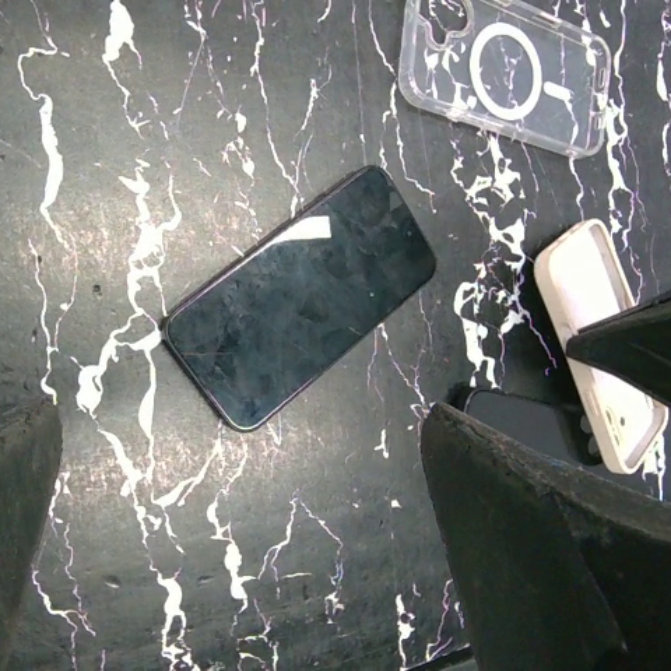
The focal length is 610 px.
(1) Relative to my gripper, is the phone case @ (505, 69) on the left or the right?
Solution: My answer: right.
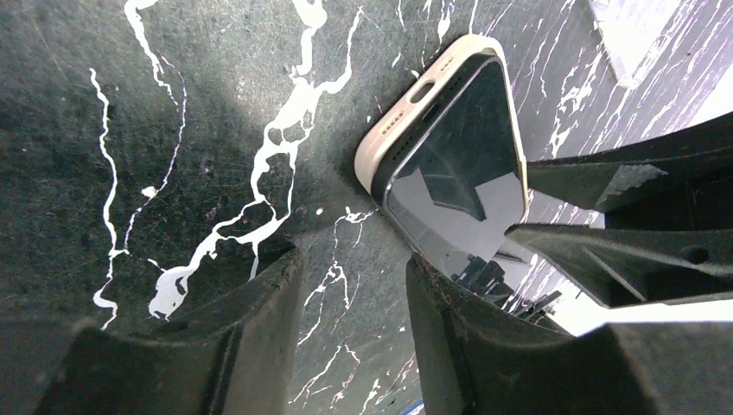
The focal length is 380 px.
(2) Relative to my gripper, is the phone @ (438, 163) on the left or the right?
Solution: My answer: right.
